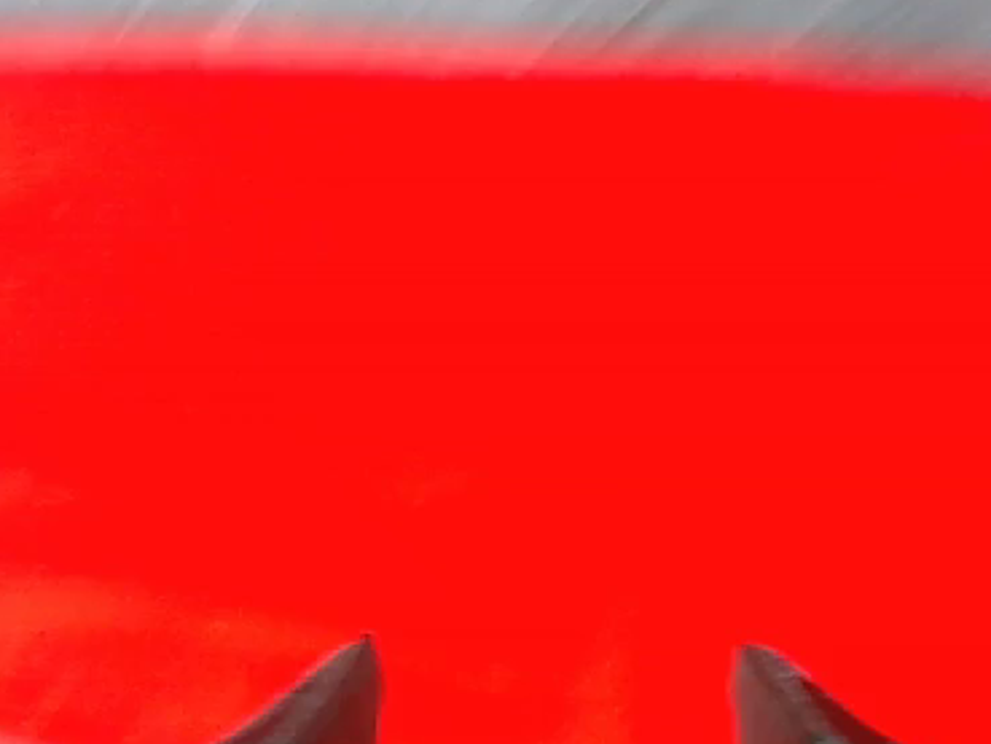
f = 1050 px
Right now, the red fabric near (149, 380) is 19.8 cm from the gripper tips.
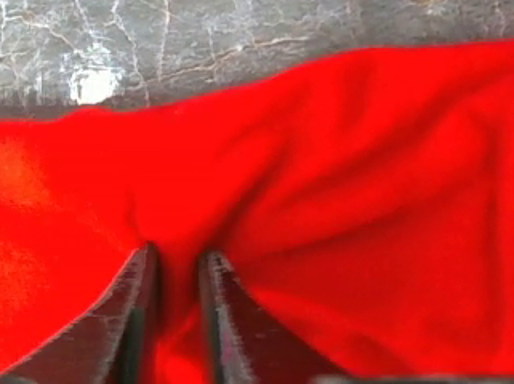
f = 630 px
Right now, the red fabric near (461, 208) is 6.4 cm from the gripper tips.
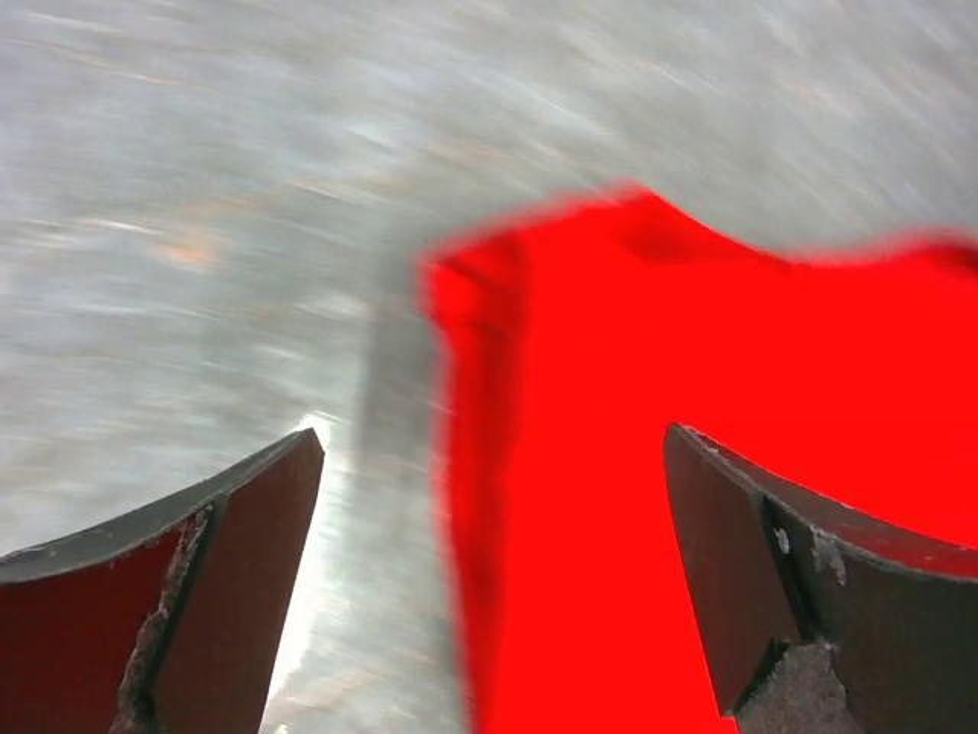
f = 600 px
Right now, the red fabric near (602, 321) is 10.1 cm from the gripper tips.
